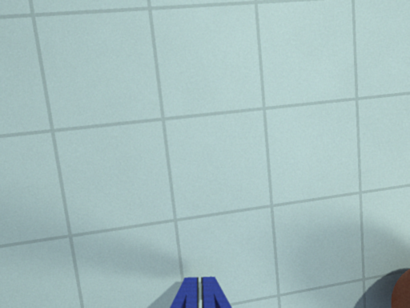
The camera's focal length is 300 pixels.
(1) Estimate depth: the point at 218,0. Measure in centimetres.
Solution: Approximately 10.5cm
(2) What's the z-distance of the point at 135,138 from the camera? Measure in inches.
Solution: Approximately 4.2in
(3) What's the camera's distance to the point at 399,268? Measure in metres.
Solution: Approximately 0.129m
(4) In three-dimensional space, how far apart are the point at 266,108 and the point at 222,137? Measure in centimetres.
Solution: Approximately 2.0cm
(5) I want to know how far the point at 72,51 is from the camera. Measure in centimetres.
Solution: Approximately 10.1cm
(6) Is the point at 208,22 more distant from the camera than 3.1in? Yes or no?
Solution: Yes
